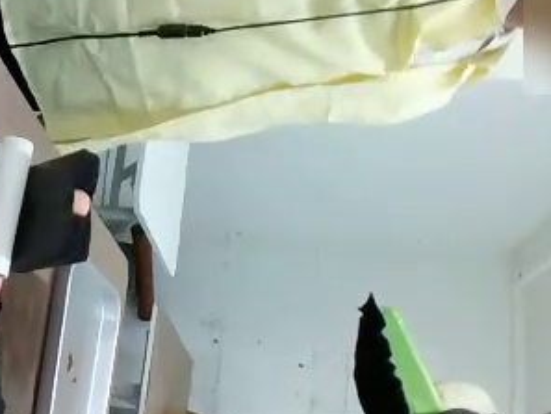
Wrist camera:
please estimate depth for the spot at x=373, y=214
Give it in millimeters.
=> It's about 3928 millimeters away.
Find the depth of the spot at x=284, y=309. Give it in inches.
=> 156.9 inches, roughly.
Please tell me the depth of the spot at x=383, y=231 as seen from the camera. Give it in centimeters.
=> The camera is 404.6 centimeters from the spot at x=383, y=231.
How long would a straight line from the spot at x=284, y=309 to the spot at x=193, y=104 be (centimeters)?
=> Roughly 325.4 centimeters.
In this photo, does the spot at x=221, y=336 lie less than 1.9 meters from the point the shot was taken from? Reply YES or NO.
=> NO
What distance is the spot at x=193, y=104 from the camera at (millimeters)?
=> Depth: 821 millimeters.
